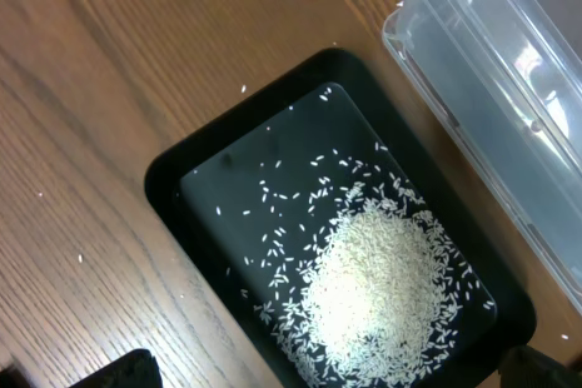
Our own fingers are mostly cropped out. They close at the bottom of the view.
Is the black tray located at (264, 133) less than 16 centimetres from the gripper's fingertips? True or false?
False
